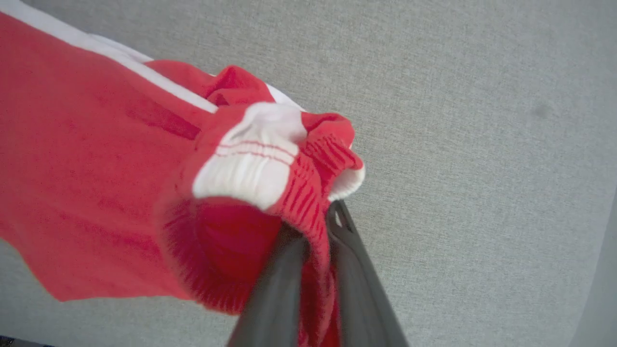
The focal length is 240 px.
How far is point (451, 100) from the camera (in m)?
0.184
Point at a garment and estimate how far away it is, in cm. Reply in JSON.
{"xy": [166, 158], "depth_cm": 13.5}
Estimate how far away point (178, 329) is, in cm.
16.6
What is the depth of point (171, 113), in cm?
13.3
